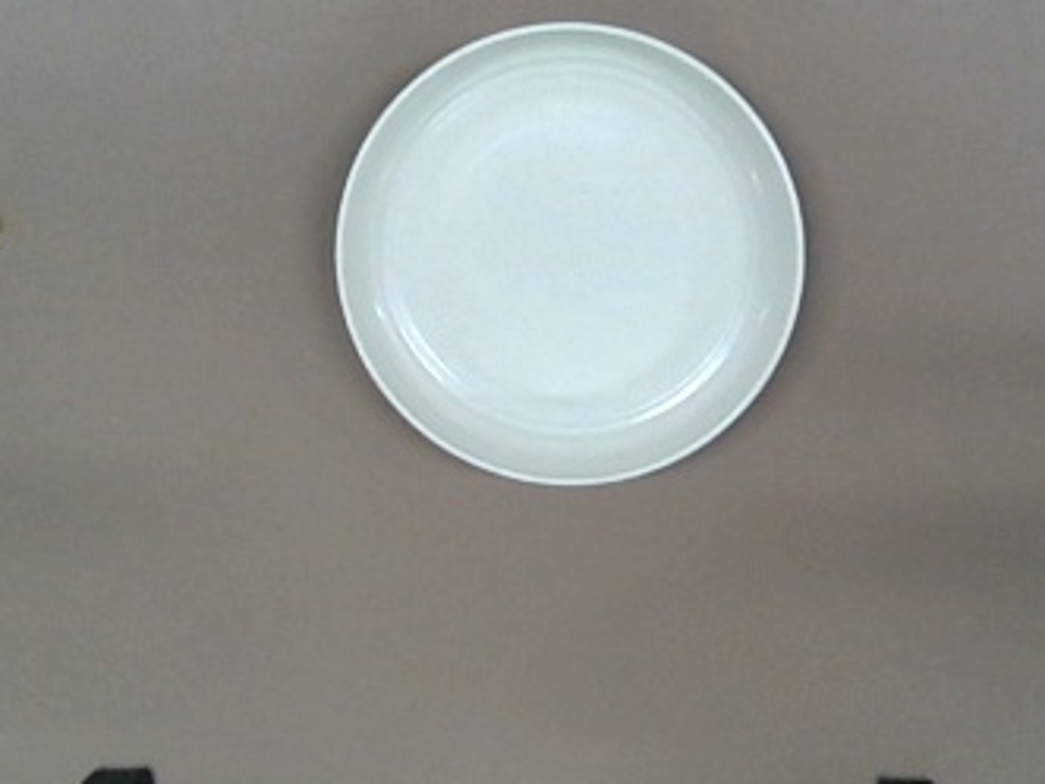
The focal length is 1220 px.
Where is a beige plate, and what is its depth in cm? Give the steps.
Location: (571, 253)
Endpoints: (335, 255), (807, 255)
Size in the image = 807 - 335 = 472 px
Real size ~ 20.1 cm
Depth = focal length * real size / size in the image = 1220 * 20.1 / 472 = 52.0 cm
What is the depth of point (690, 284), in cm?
53.8
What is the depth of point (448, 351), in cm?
54.5
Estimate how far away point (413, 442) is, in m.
0.56
